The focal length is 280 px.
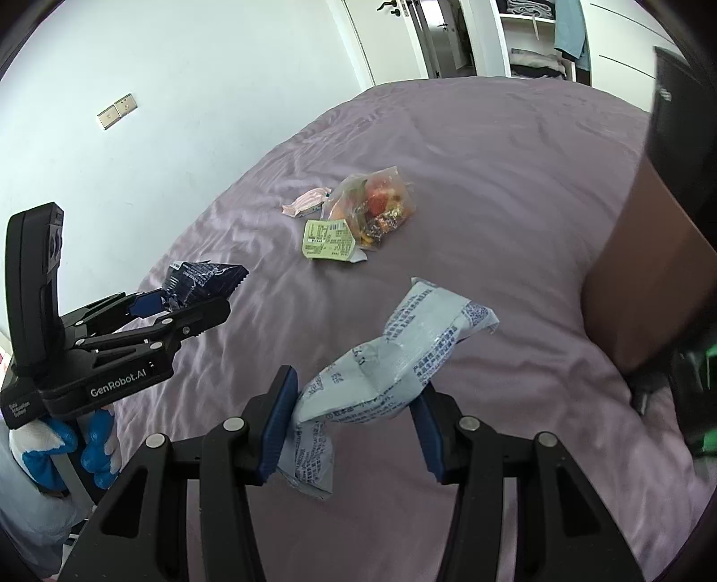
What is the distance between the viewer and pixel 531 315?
0.179 metres

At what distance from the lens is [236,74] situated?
919mm

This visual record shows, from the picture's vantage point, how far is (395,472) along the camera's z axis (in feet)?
0.467

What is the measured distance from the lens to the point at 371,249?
267mm

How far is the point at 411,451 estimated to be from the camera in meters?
0.148

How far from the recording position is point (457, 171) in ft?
1.003

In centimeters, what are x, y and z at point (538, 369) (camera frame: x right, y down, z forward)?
(13.1, 4.8, 15.6)

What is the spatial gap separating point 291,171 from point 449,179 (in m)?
0.292

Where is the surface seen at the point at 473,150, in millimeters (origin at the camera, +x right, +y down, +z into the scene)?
(180, -217, 329)

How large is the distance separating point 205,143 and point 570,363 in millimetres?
1347

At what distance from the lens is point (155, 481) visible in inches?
1.83

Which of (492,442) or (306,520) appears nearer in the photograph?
(492,442)

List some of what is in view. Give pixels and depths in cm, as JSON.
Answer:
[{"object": "crumpled pale blue packet", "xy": [395, 358], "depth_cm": 9.2}]

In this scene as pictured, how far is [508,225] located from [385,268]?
0.133 metres

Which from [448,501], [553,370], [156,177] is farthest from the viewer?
[156,177]

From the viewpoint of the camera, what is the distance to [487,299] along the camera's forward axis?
198 mm

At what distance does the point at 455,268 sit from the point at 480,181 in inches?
5.60
